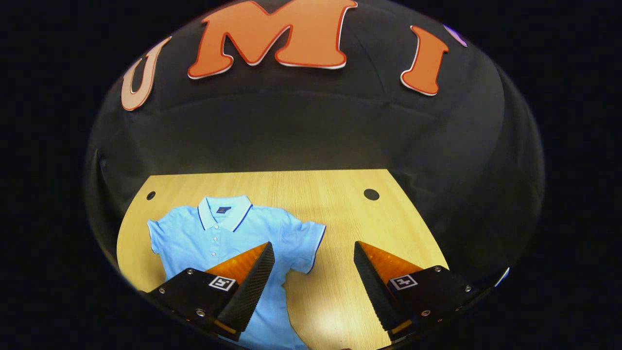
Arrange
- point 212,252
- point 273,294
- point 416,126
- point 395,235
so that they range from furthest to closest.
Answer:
point 416,126
point 395,235
point 212,252
point 273,294

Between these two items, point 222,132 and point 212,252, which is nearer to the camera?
point 212,252

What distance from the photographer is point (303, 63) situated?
23.2 centimetres

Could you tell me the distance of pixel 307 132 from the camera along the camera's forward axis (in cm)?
39.7

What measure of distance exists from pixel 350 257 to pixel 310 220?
13.9 cm

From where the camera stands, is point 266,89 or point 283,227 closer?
point 266,89

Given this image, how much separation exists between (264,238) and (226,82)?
15.81 inches

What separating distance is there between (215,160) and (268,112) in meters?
0.259

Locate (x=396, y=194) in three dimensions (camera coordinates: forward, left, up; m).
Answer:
(0.456, -0.278, -0.059)

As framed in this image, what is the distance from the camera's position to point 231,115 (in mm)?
317

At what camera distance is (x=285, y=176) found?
0.505 metres

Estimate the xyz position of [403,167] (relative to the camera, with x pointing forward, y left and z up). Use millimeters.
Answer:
(542, -361, 51)

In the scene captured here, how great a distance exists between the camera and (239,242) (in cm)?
28.7

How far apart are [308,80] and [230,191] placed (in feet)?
1.324

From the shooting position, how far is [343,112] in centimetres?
34.9

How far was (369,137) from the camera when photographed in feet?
1.393

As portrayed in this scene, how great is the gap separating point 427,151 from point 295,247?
56.2 cm

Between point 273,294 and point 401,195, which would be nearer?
point 273,294

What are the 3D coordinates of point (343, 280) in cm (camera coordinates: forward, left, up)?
(24.3, -6.2, -22.9)

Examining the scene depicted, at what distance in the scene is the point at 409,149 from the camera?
472 mm

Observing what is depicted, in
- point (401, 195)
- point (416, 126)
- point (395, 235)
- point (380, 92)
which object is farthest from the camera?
point (401, 195)

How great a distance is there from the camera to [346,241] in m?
0.324

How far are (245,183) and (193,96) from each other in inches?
13.26
